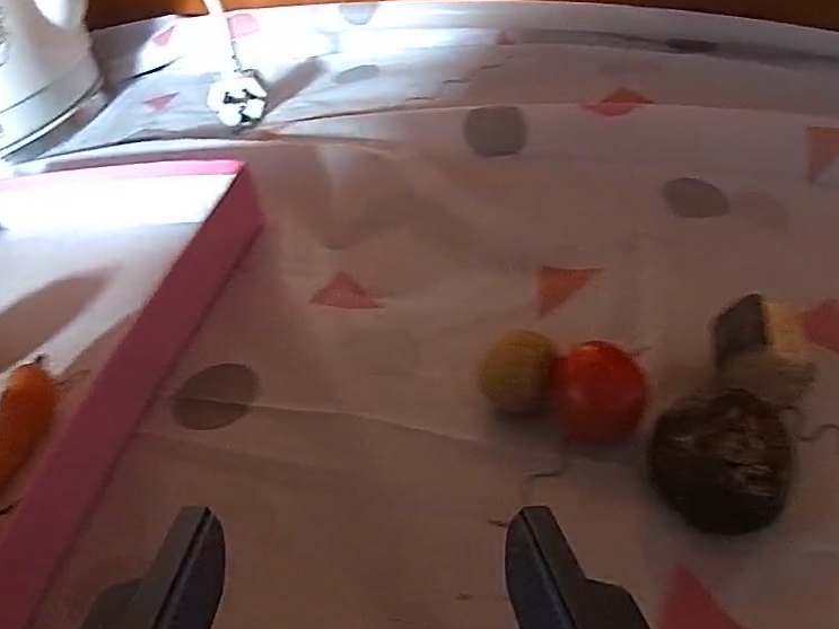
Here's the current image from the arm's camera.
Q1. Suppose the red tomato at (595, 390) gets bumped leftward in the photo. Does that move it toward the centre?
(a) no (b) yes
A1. b

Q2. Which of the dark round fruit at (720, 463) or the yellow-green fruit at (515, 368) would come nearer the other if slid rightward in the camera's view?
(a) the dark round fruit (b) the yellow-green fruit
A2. b

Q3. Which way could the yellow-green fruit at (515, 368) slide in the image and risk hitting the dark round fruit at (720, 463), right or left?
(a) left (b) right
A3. b

